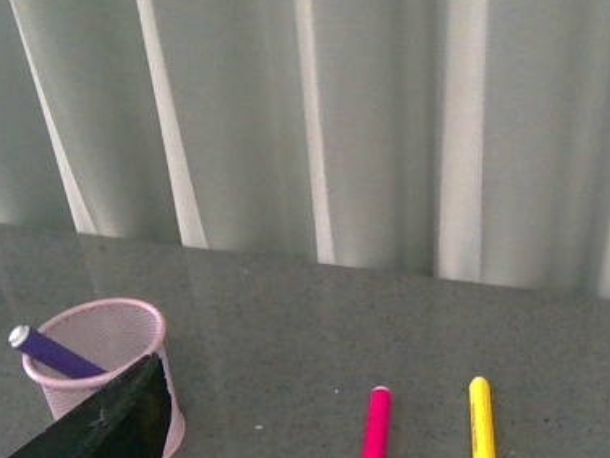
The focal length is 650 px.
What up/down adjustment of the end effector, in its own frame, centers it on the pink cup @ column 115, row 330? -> Down: 23 cm.
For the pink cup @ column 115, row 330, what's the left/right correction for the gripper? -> Left: 20 cm.
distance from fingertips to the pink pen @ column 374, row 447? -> Around 38 cm.
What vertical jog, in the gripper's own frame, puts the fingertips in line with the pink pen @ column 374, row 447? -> Down: 29 cm.
